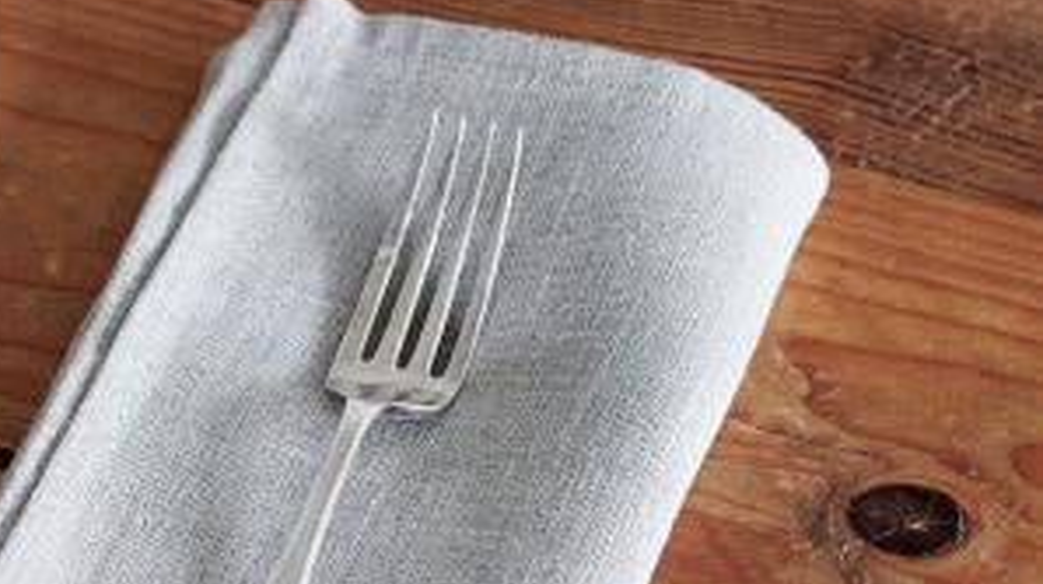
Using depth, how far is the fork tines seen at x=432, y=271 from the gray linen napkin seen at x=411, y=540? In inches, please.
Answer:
3.2 in
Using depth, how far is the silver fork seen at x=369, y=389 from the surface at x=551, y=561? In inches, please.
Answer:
2.4 in
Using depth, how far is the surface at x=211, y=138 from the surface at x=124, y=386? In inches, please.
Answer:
3.3 in
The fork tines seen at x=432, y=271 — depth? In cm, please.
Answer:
114.3 cm
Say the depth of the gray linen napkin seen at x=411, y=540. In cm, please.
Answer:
108.8 cm
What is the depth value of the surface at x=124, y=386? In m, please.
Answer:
1.113 m
